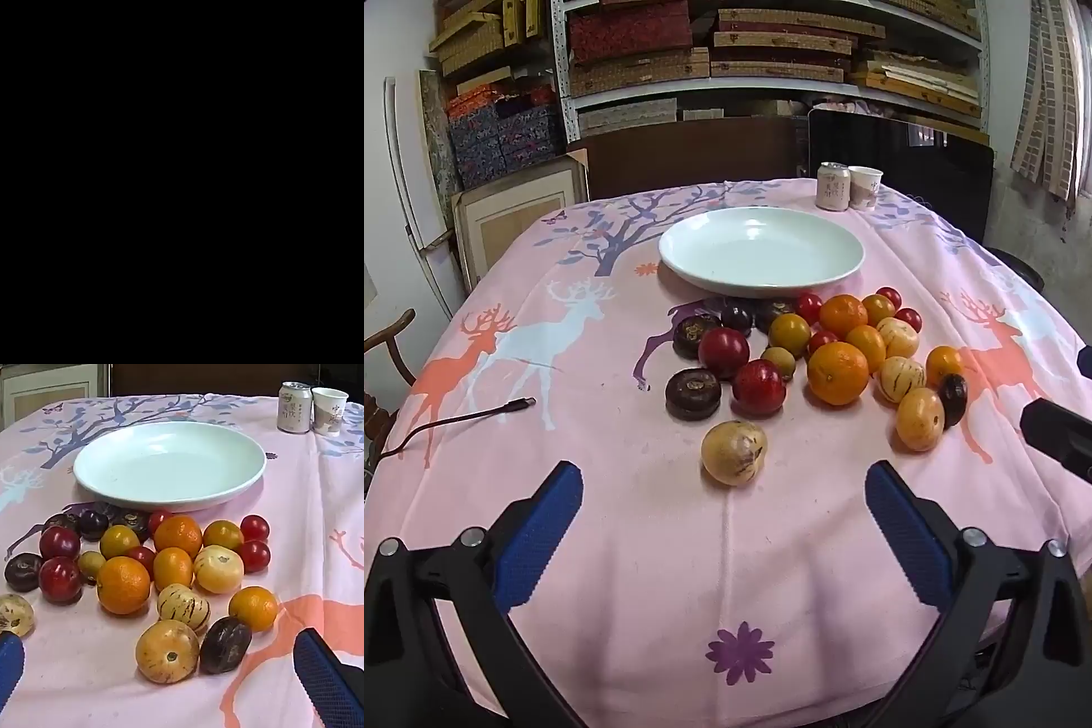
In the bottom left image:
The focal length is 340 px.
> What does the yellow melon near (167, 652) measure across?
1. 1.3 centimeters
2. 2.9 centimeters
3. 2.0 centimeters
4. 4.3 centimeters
4
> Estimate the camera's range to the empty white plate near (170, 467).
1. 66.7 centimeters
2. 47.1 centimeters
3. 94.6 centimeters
2
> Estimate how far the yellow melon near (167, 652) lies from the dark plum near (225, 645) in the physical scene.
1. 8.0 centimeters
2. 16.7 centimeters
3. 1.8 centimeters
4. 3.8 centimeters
4
